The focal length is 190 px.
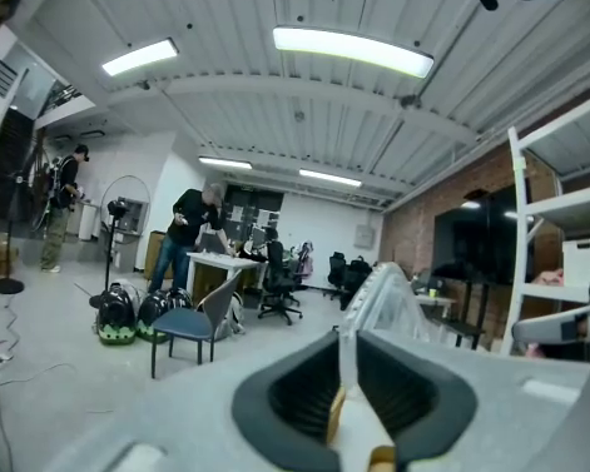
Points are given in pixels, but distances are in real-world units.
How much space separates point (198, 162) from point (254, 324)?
3.636m

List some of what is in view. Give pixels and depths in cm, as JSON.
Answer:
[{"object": "distance", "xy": [189, 239], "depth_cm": 217.9}]

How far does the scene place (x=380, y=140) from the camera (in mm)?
2448

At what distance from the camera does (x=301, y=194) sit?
4758 mm

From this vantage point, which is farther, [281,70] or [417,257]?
[417,257]

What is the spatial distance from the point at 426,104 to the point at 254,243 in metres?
3.101

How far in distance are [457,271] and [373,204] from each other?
3.379 metres

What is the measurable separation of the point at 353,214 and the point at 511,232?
384.5 cm

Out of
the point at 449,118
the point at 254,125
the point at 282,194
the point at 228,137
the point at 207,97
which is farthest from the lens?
the point at 282,194

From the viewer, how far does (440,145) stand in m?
2.001

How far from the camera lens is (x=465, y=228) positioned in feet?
3.909

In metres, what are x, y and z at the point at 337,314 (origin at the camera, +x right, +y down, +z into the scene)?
(0.675, 1.331, 2.959)

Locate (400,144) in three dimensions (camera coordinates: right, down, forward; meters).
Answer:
(1.493, -1.389, 2.348)

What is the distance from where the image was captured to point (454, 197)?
1933mm

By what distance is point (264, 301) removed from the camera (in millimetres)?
3062

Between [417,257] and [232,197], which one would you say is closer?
[417,257]

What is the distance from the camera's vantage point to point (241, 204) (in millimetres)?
4951

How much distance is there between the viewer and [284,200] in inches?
189.22
